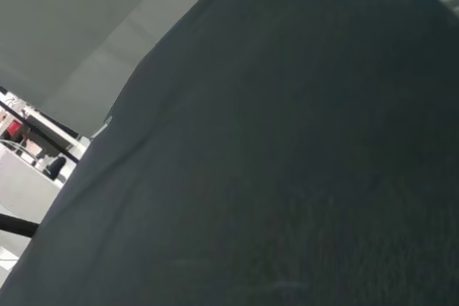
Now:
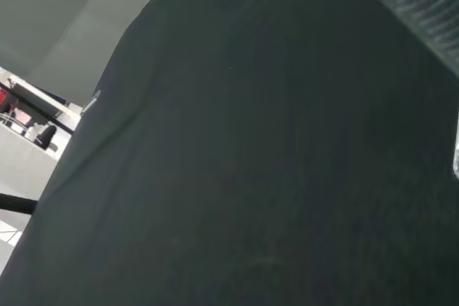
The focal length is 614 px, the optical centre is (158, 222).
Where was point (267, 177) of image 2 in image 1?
[289, 196]
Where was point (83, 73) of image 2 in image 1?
[96, 106]
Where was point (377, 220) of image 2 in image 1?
[422, 242]
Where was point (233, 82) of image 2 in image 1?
[253, 102]
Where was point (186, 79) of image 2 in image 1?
[202, 101]
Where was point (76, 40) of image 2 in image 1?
[91, 74]
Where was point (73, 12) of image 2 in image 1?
[90, 46]
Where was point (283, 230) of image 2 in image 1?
[307, 253]
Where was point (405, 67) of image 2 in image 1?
[451, 79]
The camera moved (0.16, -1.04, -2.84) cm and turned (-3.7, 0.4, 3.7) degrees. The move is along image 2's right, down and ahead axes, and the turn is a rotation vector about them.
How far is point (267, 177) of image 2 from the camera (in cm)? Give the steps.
Match in image 1: (289, 196)
Lens distortion: small
With the camera's turn undone = (289, 196) rotated by (3.7, -0.4, -3.7) degrees = (282, 148)
Shift in y = 148 - 177 = -29 px
Pixels from centre = 148 - 222 = -74 px
Depth = (focal length · move down - pixels from centre · move ahead) / shift = (614 · (-1.04) - (-74) · (-2.84)) / (-29) = (-638.56 - 210.16) / (-29) = -848.72 / (-29) = 29.3 cm
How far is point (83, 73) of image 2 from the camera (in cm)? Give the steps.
Match in image 1: (96, 106)
Lens distortion: small
With the camera's turn undone = (96, 106) rotated by (3.7, -0.4, -3.7) degrees = (82, 69)
Shift in y = 69 - 73 = -4 px, too small to triangulate
Depth by eye ≈ 237.5 cm
